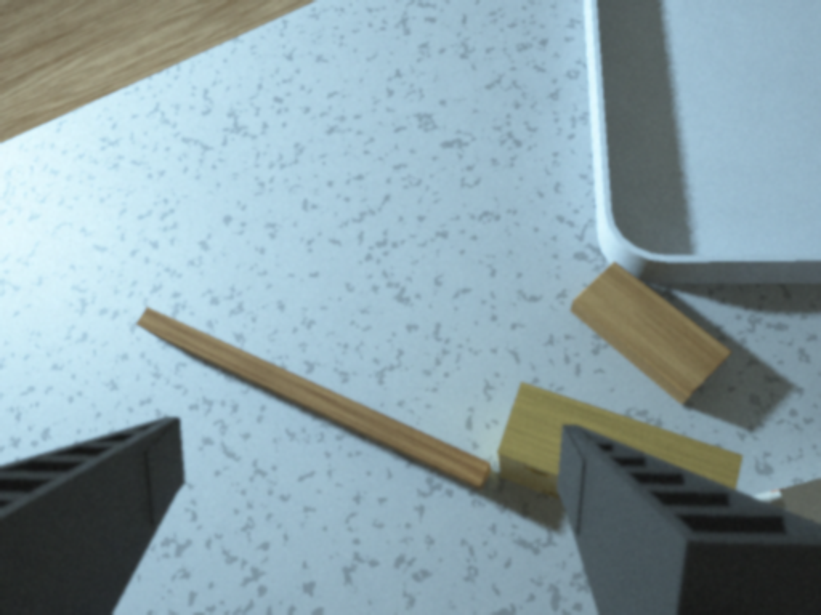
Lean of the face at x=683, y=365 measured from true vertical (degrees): 90 degrees
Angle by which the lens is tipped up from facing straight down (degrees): 25 degrees
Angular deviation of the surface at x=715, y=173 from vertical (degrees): 90 degrees
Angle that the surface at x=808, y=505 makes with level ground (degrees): 29 degrees
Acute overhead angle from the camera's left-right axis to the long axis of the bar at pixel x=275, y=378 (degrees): 26 degrees
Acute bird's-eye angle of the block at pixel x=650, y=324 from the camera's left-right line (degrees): 48 degrees
